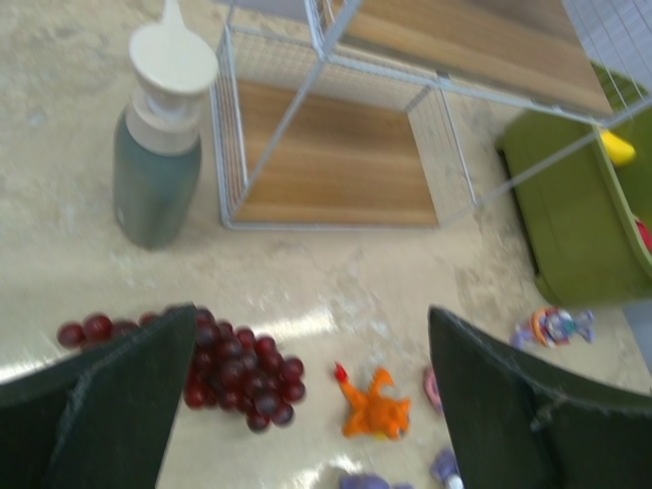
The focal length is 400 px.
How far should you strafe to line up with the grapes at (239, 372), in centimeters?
left: 6.4

